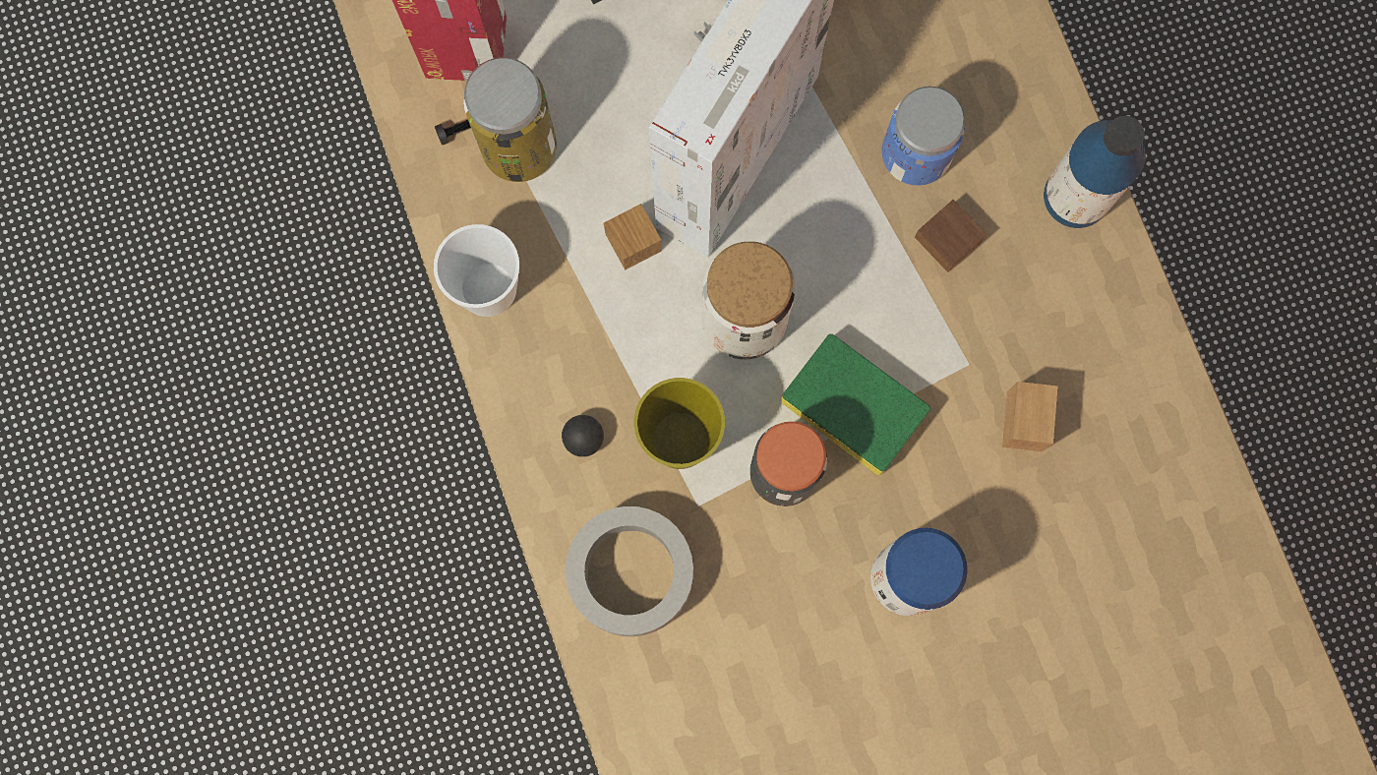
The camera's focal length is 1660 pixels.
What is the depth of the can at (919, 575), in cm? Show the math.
Real size ≈ 6.4 cm
Edge pixels: (902, 535), (934, 609)
Size in the image = √((934 − 902)² + (609 − 535)²) = 81 px
Distance = focal length × real size ÷ size in the image = 1660 × 6.4 ÷ 81 = 131.2 cm
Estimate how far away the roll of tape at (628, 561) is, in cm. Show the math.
Real size ≈ 10.9 cm
Edge pixels: (628, 506), (628, 635)
Size in the image = 635 − 506 = 129 px
Distance = focal length × real size ÷ size in the image = 1660 × 10.9 ÷ 129 = 140.3 cm
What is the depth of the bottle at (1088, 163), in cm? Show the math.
Real size ≈ 5.8 cm
Edge pixels: (1070, 147), (1122, 192)
Size in the image = √((1122 − 1070)² + (192 − 147)²) = 69 px
Distance = focal length × real size ÷ size in the image = 1660 × 5.8 ÷ 69 = 139.5 cm
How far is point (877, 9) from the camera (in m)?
1.548
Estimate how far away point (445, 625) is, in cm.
237.8
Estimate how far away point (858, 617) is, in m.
1.447
